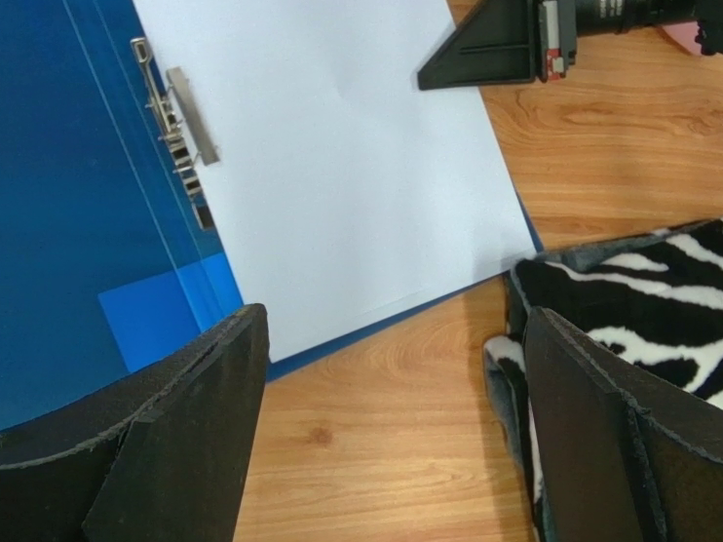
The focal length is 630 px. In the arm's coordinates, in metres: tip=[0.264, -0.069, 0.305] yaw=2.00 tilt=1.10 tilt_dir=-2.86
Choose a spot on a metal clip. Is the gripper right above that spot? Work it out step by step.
Metal clip: at (185, 130)
Where the gripper would land: (275, 358)
Error right in the picture ≈ -0.069 m
Error up in the picture ≈ 0.152 m
Picture right, in the arm's axes = (cos(yaw), sin(yaw)) = (cos(2.00), sin(2.00)) = (-0.416, 0.909)
Picture up, in the arm's axes = (-sin(yaw), cos(yaw)) = (-0.909, -0.416)
Move = error right × picture right + error up × picture up = -0.069 × (-0.416, 0.909) + 0.152 × (-0.909, -0.416) = (-0.109, -0.126) m
Target = tip + move = (0.264, -0.069) + (-0.109, -0.126) = (0.155, -0.195) m
Distance to move = √((-0.109)² + (-0.126)²) = 0.167 m
Lined up (within 0.02 m)? 0.167 ≥ 0.02, so no
